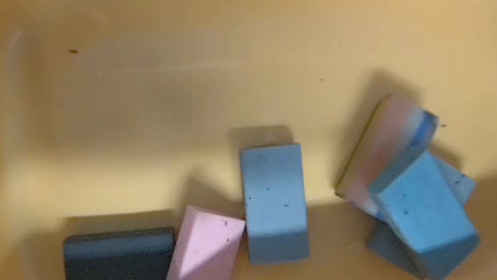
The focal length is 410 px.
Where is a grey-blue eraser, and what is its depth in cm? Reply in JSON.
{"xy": [273, 164], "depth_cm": 16.0}
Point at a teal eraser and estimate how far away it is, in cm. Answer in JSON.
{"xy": [414, 197], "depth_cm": 14.8}
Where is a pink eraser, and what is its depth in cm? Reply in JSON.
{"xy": [204, 248], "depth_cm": 15.5}
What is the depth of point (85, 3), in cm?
16.7
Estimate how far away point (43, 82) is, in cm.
16.6
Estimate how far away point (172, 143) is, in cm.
16.8
